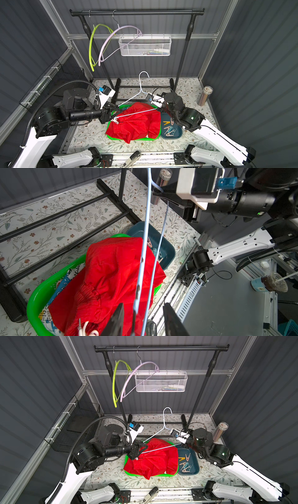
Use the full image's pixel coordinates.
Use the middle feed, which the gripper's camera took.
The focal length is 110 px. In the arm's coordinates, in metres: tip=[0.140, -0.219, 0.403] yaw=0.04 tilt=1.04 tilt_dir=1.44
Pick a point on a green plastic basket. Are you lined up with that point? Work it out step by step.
Green plastic basket: at (32, 297)
Spot straight below the gripper: (114, 315)
Error right in the picture: about -0.228 m
Error up in the picture: about 0.036 m
Picture right, in the arm's axes = (cos(yaw), sin(yaw)) = (cos(0.04), sin(0.04)) = (0.999, 0.040)
Picture up, in the arm's axes = (-sin(yaw), cos(yaw)) = (-0.040, 0.999)
Move = error right * picture right + error up * picture up = -0.228 * (0.999, 0.040) + 0.036 * (-0.040, 0.999) = (-0.229, 0.027) m
New position = tip + move = (0.140, -0.219) + (-0.229, 0.027) = (-0.089, -0.192) m
Length of the move = sqrt((-0.229)^2 + 0.027^2) = 0.231 m
Lined up (within 0.02 m)? 0.231 >= 0.02, so no
